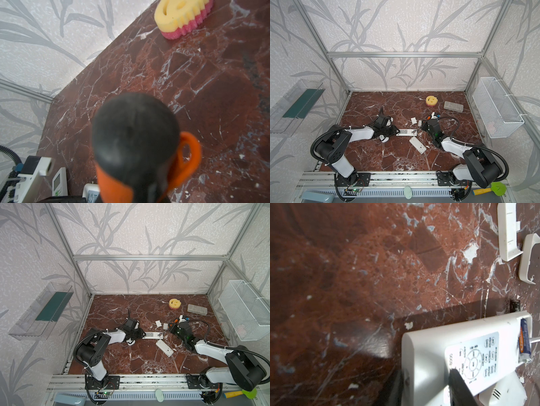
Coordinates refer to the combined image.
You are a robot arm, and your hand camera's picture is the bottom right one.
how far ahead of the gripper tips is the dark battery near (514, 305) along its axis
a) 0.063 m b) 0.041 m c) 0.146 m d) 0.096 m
d) 0.096 m
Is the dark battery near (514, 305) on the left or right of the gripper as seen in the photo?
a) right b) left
a) right
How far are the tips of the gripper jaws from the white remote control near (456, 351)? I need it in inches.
1.0 in.
